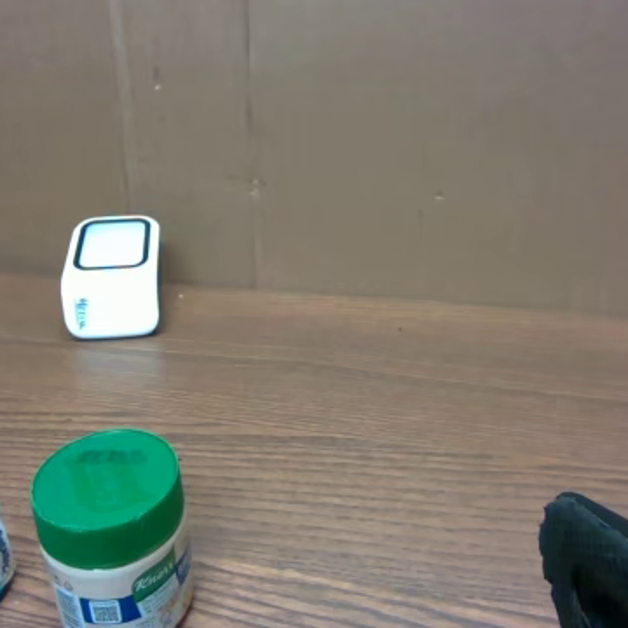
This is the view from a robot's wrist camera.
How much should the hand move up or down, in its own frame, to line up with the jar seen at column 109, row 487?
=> 4.0 inches down
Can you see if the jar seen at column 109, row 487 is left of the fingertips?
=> yes
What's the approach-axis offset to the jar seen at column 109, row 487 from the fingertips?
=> approximately 4.7 inches
